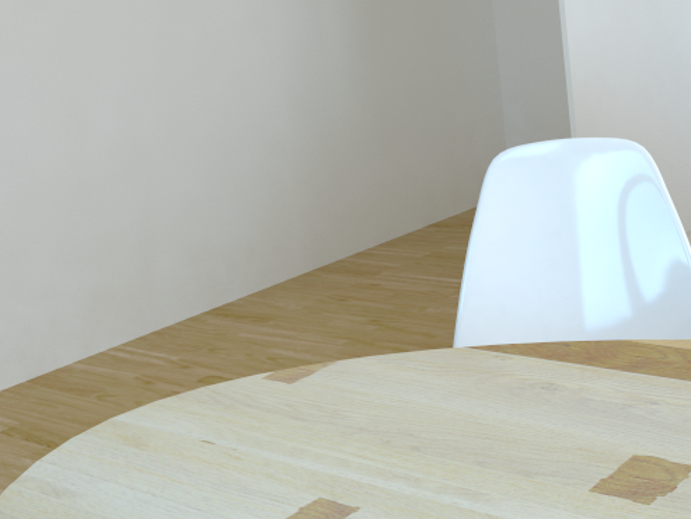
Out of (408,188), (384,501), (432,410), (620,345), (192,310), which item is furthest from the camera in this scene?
(408,188)

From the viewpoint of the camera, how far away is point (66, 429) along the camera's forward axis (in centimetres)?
362

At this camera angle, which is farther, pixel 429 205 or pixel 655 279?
pixel 429 205

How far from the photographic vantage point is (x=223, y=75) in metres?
4.61

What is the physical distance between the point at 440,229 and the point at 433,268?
0.67m

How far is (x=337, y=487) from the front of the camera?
4.05 ft

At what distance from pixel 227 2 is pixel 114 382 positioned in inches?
59.1

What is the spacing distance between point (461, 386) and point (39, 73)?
2891 millimetres

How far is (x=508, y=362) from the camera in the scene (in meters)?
1.52

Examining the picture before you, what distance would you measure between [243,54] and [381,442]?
3516 millimetres

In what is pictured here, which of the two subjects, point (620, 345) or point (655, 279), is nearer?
point (620, 345)

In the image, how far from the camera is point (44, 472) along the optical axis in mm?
1359

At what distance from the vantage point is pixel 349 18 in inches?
201

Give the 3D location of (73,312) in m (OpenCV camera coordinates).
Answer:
(-0.90, 0.17, 4.21)

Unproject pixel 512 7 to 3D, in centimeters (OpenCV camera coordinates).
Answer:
(80, -119, 581)

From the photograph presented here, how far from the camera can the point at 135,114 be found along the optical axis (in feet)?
14.2

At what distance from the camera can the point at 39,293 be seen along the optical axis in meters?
4.10

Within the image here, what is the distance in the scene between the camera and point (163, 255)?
4.48 m

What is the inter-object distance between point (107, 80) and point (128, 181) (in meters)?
0.36

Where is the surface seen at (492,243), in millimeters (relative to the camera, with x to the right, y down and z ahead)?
(236, -26, 2007)

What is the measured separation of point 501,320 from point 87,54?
8.32 ft

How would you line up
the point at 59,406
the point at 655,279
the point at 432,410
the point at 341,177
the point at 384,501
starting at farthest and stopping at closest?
1. the point at 341,177
2. the point at 59,406
3. the point at 655,279
4. the point at 432,410
5. the point at 384,501

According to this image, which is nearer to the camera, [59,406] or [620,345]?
[620,345]
